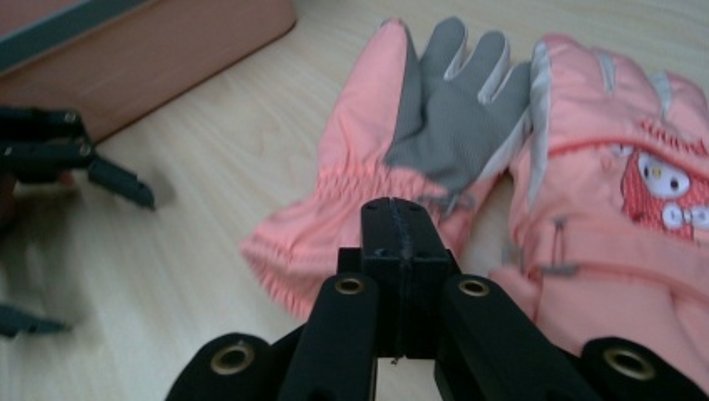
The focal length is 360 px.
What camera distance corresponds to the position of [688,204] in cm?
13.7

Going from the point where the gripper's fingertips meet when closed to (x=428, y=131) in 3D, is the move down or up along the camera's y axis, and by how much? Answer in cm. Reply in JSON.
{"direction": "up", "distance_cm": 4.1}

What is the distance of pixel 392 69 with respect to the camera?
7.57 inches

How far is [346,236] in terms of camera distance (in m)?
0.13

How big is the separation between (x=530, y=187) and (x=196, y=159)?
8.62 inches

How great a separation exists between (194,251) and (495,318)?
0.20 m

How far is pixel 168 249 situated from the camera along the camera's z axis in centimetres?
22.2

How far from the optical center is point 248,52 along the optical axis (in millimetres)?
318

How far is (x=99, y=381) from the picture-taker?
0.18 m

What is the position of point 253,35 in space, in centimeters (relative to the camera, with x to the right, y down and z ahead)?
(-8.6, -14.1, 31.0)

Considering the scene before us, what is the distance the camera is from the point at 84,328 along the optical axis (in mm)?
203

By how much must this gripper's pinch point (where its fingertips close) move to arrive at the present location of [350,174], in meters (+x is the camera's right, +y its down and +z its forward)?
(-0.010, -0.018, 0.057)

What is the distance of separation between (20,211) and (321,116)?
0.24 meters

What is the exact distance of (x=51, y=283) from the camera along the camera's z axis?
0.744 feet

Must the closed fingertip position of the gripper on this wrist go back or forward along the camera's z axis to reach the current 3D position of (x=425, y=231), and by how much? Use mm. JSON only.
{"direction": "back", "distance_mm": 24}

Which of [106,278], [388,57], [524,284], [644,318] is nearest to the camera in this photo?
[644,318]

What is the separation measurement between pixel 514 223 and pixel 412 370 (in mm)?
78

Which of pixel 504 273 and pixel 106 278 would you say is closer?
pixel 504 273

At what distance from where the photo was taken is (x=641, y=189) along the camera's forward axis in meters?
0.14

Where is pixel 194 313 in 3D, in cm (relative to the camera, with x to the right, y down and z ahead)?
(-8.5, 6.1, 19.4)

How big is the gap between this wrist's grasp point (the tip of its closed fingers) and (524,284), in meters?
0.06

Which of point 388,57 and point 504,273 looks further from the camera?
point 388,57

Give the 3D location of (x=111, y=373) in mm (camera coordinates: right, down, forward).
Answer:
(-125, 89, 185)

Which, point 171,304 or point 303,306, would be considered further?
point 171,304

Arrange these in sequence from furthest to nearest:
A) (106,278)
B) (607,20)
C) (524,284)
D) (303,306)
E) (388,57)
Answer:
(607,20) > (106,278) > (388,57) > (303,306) > (524,284)

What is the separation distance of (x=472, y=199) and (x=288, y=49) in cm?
22.8

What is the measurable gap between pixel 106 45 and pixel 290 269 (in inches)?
8.75
